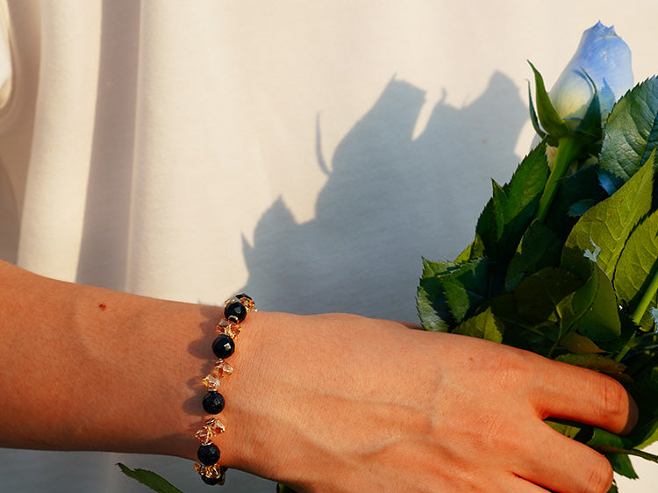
Q1. How long is the beaded bracelet @ (212,385) from one end to the other?
A1. ~6.1 cm

Q2. Depth to the beaded bracelet @ (212,385), please.
A2. ~43.6 cm

